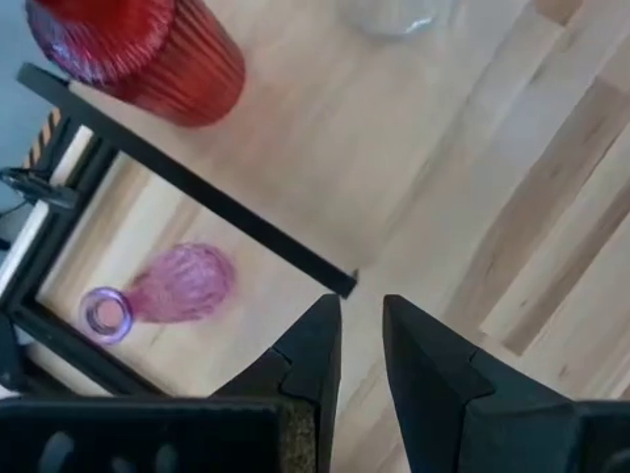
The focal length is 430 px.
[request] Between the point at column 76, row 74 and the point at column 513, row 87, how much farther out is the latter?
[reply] About 20.0cm
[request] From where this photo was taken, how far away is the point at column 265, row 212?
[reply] About 23.7cm
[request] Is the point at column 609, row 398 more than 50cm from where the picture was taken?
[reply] No
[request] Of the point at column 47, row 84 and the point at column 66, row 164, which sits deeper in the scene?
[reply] The point at column 66, row 164
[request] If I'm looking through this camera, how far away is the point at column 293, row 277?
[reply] About 38.5cm
